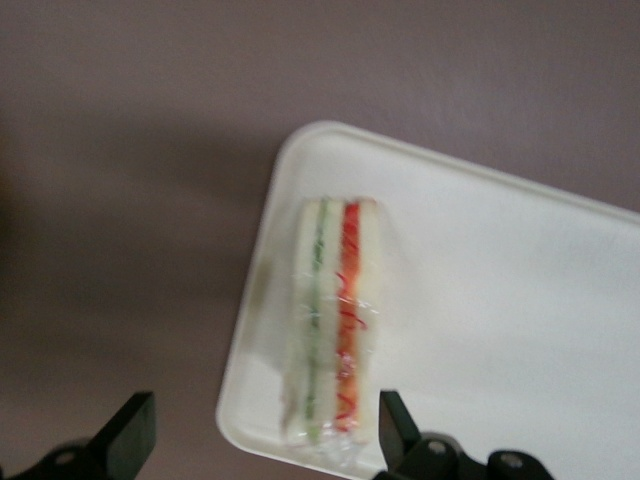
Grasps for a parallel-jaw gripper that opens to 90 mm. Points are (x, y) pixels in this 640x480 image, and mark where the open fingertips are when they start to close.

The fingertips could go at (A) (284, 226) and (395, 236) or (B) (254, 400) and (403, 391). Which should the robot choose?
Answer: B

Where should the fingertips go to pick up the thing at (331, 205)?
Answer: [[273, 311], [390, 318]]

